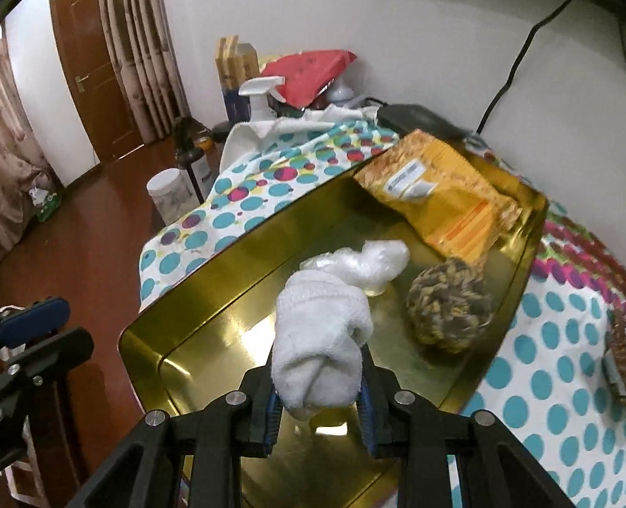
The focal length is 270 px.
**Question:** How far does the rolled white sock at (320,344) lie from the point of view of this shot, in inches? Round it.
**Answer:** 3 inches.

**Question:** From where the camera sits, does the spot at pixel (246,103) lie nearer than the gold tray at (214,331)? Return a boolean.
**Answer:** False

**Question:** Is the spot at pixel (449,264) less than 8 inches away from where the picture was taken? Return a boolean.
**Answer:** True

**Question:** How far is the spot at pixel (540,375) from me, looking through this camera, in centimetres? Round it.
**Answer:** 14 centimetres.

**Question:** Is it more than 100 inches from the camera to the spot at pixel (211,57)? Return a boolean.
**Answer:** False

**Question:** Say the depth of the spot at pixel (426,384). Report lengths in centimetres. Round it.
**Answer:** 15 centimetres.

